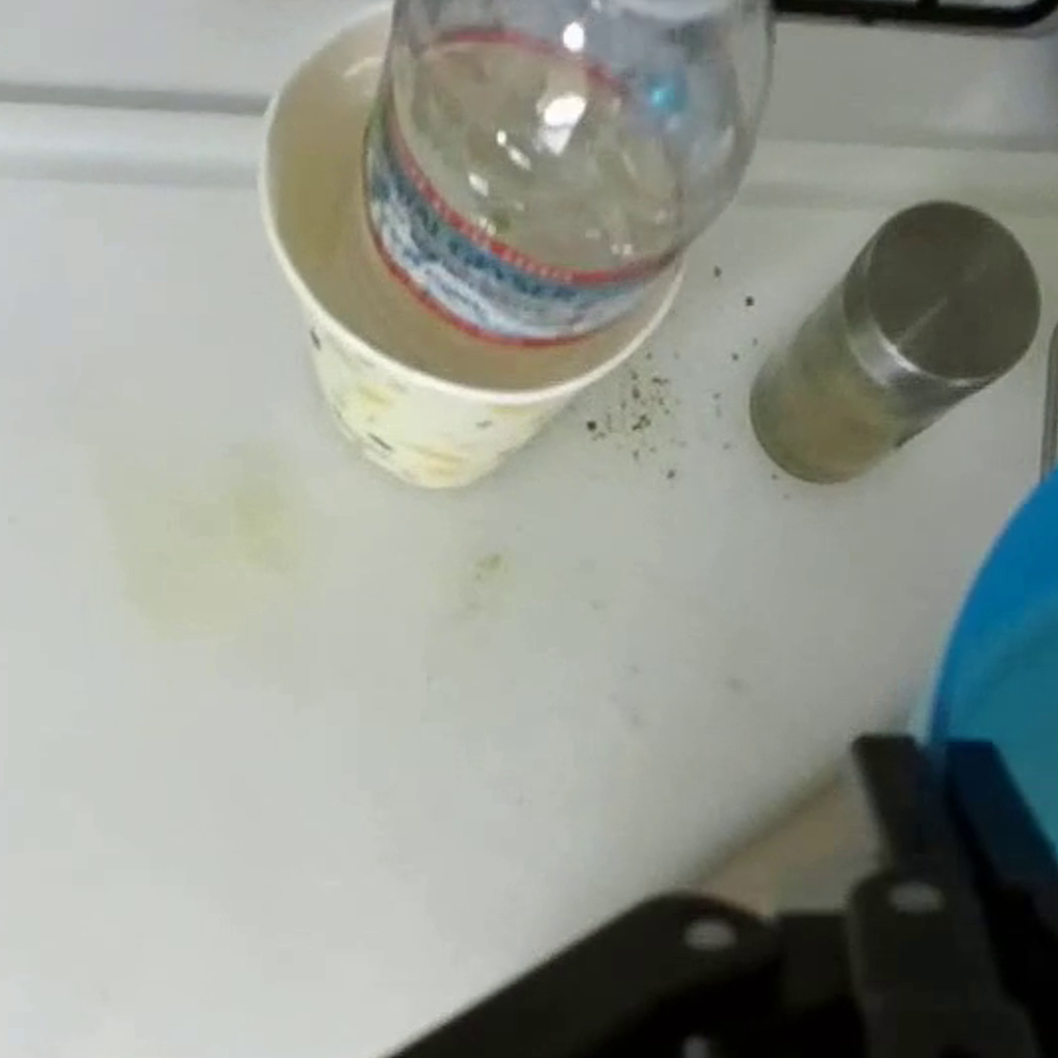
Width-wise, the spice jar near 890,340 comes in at 4 centimeters.
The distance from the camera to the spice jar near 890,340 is 33 centimeters.
